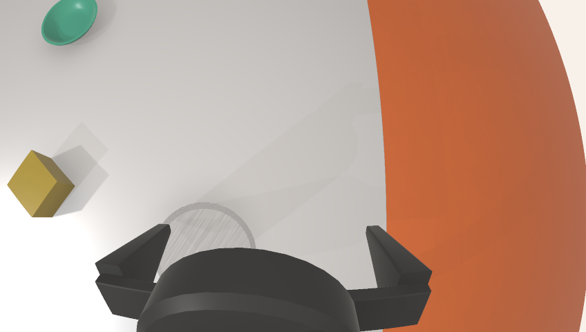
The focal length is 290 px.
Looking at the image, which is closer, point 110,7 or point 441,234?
point 110,7

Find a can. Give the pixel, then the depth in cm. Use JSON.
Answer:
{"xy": [203, 232], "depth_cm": 16.8}

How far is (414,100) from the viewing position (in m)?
1.349

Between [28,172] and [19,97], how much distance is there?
0.401ft

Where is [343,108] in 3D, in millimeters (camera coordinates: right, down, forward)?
(63, -73, 357)

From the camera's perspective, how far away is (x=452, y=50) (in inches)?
61.34

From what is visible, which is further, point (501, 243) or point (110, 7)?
point (501, 243)

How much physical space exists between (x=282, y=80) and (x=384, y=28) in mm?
1311

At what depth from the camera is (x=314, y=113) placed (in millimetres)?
343

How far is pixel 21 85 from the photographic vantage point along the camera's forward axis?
0.229 m

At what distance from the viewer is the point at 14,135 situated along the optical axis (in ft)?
0.724

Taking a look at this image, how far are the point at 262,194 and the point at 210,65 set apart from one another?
0.522ft

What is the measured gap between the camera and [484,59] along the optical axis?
5.536 ft

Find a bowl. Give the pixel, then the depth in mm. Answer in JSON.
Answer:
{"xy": [68, 21], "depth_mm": 254}

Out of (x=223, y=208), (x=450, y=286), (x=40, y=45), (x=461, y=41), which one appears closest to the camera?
(x=223, y=208)

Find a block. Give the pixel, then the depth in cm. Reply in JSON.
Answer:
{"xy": [40, 185], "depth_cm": 19.4}

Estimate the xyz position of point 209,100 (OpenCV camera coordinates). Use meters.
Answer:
(-0.092, -0.072, 0.304)

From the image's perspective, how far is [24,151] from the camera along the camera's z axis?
0.224 meters

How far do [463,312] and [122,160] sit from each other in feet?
5.623

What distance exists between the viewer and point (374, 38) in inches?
52.58
